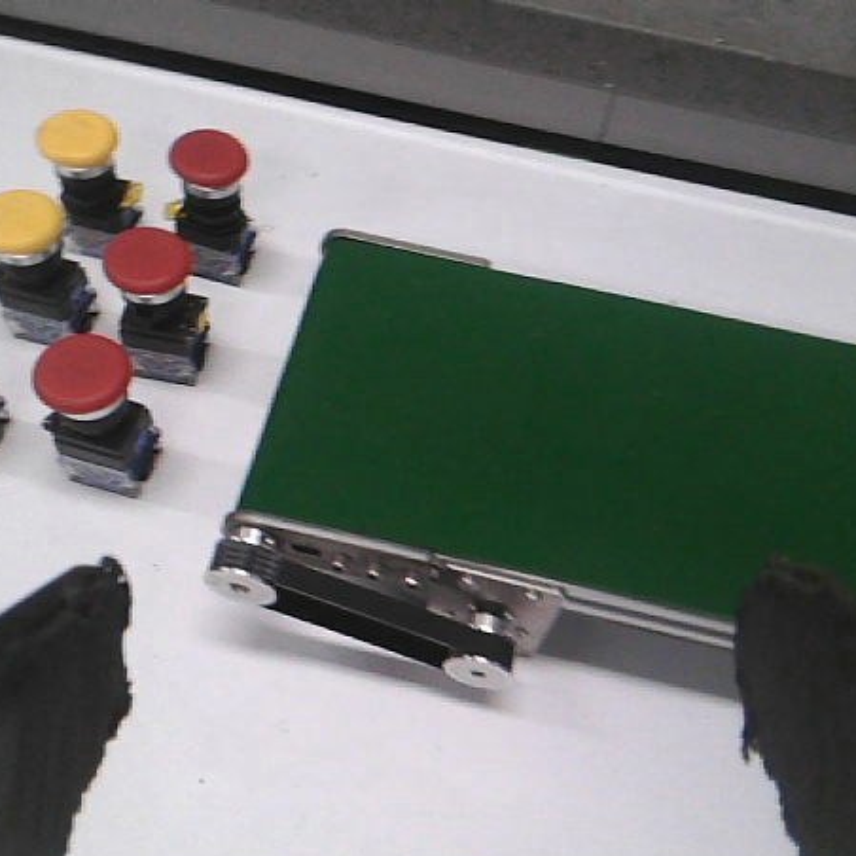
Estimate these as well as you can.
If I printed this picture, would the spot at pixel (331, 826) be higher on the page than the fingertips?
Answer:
no
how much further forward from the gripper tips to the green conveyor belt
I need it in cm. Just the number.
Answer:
26.4
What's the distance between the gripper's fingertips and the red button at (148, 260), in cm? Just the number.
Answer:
33.8
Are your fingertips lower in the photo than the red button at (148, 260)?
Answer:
yes
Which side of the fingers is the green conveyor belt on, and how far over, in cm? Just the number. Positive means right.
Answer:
+8.1
